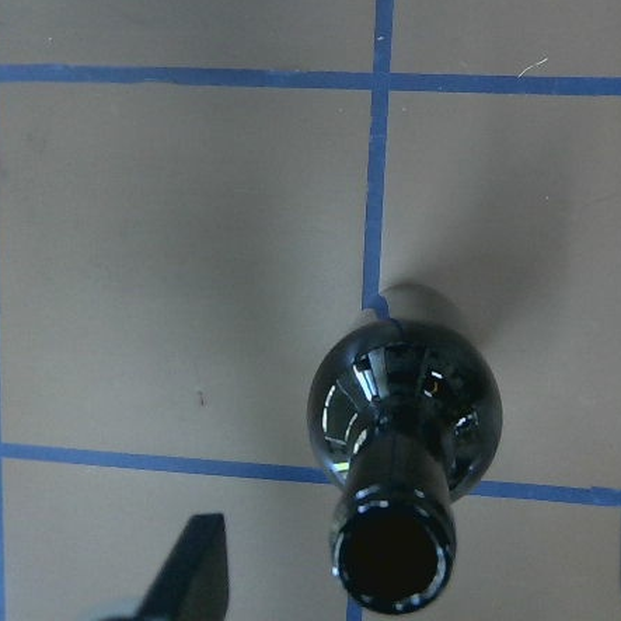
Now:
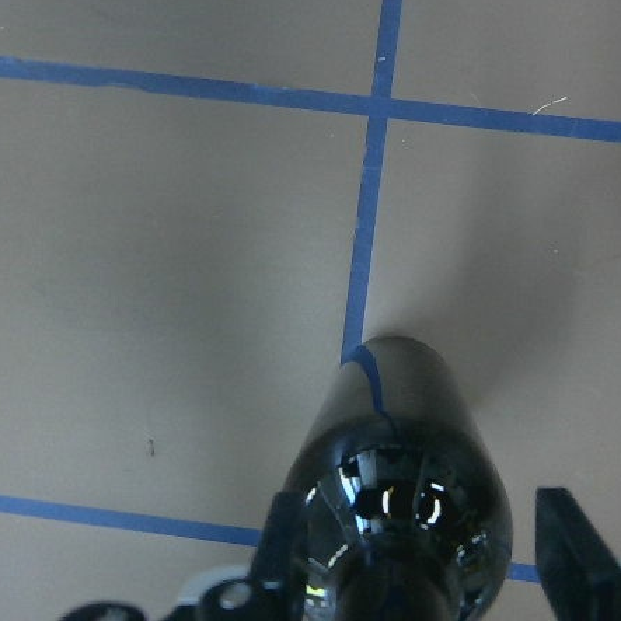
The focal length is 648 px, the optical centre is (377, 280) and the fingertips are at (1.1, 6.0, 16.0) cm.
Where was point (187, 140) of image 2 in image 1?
[215, 124]
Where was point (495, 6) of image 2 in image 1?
out of view
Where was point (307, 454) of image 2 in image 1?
[326, 362]
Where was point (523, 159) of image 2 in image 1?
[512, 117]
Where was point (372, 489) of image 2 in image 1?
[381, 377]
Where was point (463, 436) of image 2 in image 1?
[460, 337]
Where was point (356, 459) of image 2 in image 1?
[368, 356]
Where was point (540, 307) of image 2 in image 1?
[537, 250]
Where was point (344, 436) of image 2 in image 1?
[356, 339]
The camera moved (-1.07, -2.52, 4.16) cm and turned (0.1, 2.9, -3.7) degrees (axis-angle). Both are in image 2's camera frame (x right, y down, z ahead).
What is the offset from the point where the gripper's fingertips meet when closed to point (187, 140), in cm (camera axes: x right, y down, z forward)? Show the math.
Same point in image 1: (215, 124)
Lens distortion: small
With the camera's turn undone = (215, 124) rotated by (-0.1, -2.9, 3.7) degrees = (190, 112)
Shift in y = 112 - 140 = -28 px
Pixels from centre = 112 - 280 = -168 px
Depth = (focal length · move down - pixels from centre · move ahead) / shift = (648 · (-2.52) - (-168) · 4.16) / (-28) = (-1632.96 - (-698.88)) / (-28) = -934.08 / (-28) = 33.4 cm
Right of the camera = (x - centre x) · depth / focal length = (187 - 377) · 33.4 / 648 = -9.8 cm
Down from the camera = (y - centre y) · depth / focal length = (140 - 280) · 33.4 / 648 = -7.2 cm
From the fingertips = (right, down, depth) - fingertips = (-9.8, -7.2, 33.4) - (1.1, 6.0, 16.0) = (-10.9, -13.2, 17.4) cm
Between the fingers? no
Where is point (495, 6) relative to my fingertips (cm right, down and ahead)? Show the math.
Same point in image 1: out of view, so can't triangulate
Depth ≈ 32.2 cm
Right of the camera = (x - centre x) · depth / focal length = (495 - 377) · 32.2 / 648 = 5.9 cm
Down from the camera = (y - centre y) · depth / focal length = (6 - 280) · 32.2 / 648 = -13.6 cm
From the fingertips = (right, down, depth) - fingertips = (5.9, -13.6, 32.2) - (1.1, 6.0, 16.0) = (4.8, -19.6, 16.2) cm
Between the fingers? no
